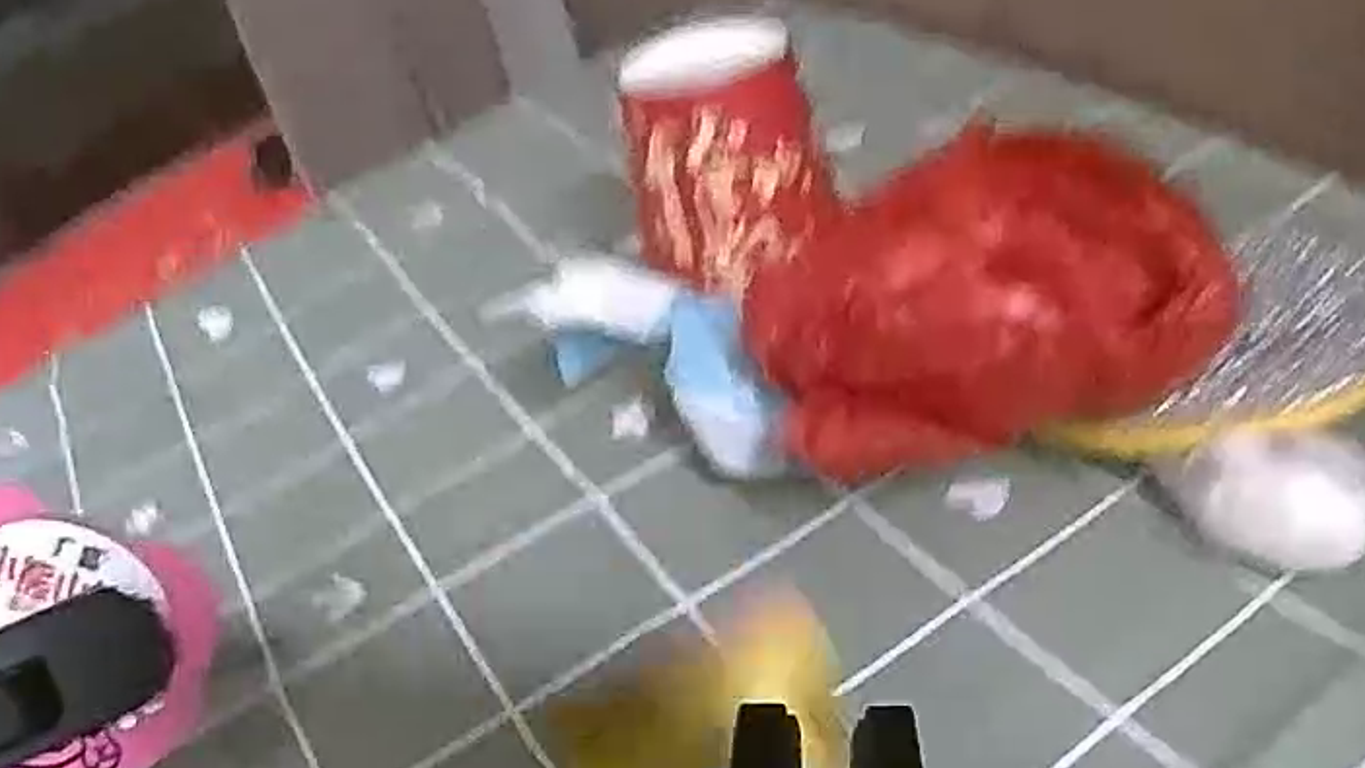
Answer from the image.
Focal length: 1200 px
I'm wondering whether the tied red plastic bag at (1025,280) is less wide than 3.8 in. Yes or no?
yes
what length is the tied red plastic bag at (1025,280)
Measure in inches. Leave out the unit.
4.0
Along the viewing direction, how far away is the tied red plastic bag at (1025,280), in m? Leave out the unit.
0.237
